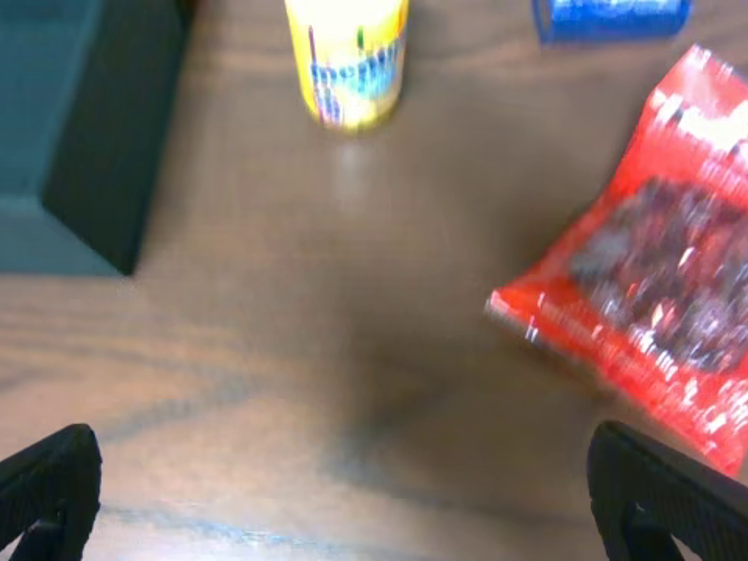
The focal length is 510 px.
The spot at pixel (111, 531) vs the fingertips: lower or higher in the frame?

lower

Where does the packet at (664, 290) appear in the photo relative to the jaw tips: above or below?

above

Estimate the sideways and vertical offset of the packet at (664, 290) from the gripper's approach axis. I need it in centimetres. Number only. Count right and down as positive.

(+13.6, +2.0)

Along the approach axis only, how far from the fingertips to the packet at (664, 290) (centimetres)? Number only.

11.7

